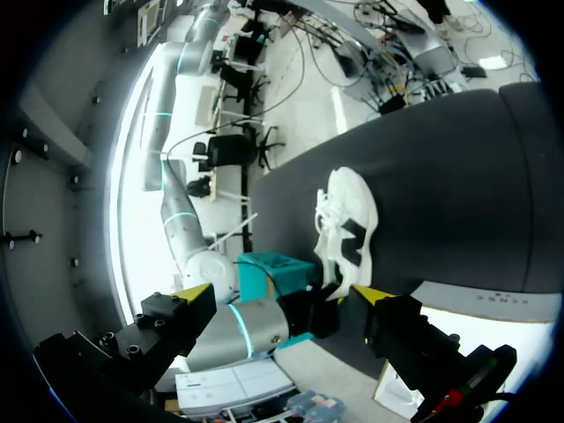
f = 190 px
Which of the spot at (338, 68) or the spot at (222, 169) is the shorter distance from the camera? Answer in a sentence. Of the spot at (222, 169) and the spot at (338, 68), the one nearer the lens is the spot at (338, 68).
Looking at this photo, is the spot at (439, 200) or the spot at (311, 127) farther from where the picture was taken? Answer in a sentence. Of the spot at (439, 200) and the spot at (311, 127), the one with the larger depth is the spot at (311, 127).
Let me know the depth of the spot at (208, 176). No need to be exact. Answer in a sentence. The distance from the camera to the spot at (208, 176) is 3.0 metres.
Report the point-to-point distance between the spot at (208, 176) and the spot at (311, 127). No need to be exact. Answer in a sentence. The direct distance between the spot at (208, 176) and the spot at (311, 127) works out to 2.0 metres.
